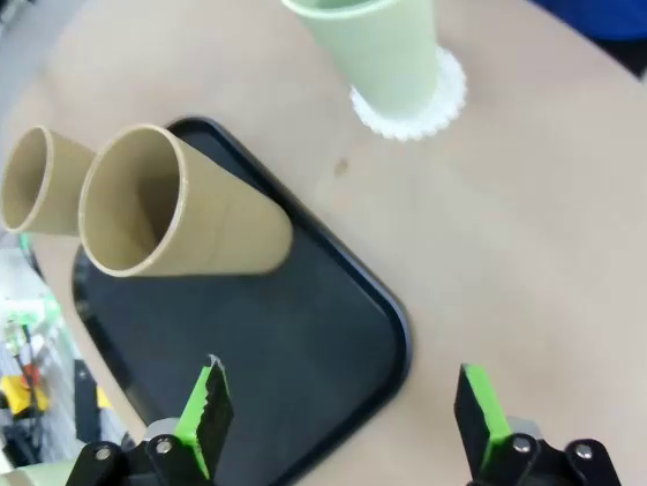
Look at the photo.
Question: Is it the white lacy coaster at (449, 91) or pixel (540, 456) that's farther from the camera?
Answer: The white lacy coaster at (449, 91)

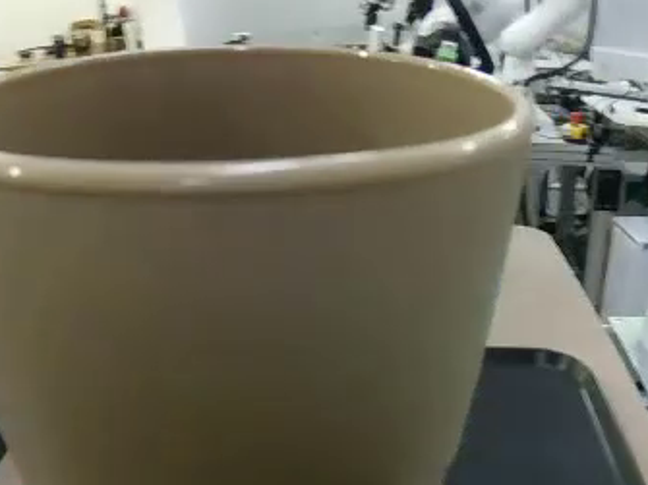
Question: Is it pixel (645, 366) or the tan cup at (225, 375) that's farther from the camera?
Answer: Pixel (645, 366)

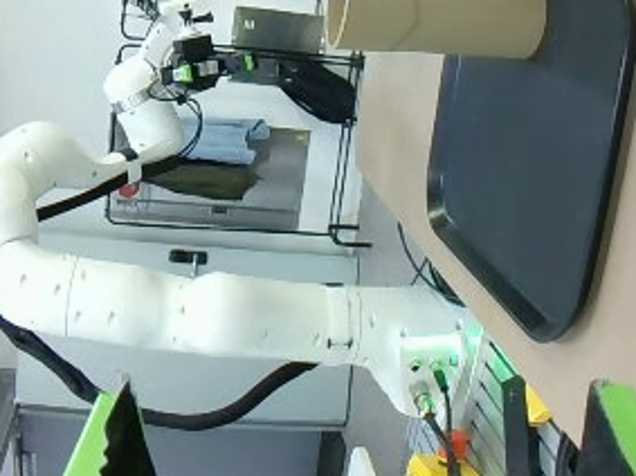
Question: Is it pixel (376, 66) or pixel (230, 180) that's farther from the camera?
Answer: Pixel (230, 180)

